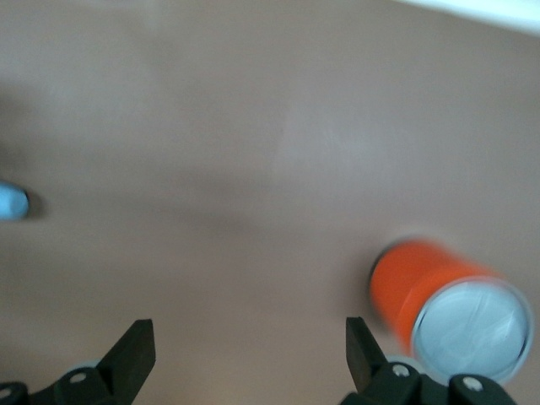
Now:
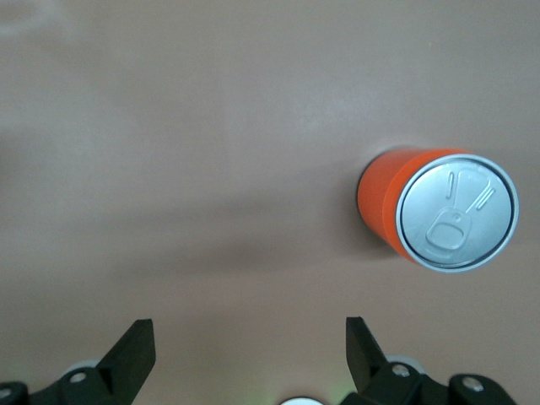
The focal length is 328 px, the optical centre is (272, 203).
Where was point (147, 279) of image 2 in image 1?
[144, 284]
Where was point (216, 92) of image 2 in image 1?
[274, 130]
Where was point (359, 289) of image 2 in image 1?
hidden
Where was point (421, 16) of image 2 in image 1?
[486, 126]
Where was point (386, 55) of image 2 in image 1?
[443, 150]
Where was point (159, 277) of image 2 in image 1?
[158, 285]
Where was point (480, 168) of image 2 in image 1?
[508, 300]
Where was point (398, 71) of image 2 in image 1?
[449, 168]
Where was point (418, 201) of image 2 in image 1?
[443, 312]
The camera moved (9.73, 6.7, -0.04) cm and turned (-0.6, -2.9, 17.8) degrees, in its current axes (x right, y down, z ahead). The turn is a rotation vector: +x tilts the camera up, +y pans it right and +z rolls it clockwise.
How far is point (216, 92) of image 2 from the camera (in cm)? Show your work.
In image 1: (274, 130)
Lens distortion: small
With the camera's turn undone = (274, 130) rotated by (0.6, 2.9, -17.8) degrees = (267, 127)
Parallax in x = 267 − 216 = 51 px
Pixels from centre = 267 − 272 = -5 px
Depth = (focal length × move right − pixels from centre × move ahead) ÷ parallax = (328 × 9.73 − (-5) × (-0.04)) ÷ 51 = (3191.44 − 0.2) ÷ 51 = 3191.24 ÷ 51 = 62.6 cm
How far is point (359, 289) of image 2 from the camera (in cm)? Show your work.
In image 1: hidden, so can't triangulate
Estimated depth ≈ 67.8 cm
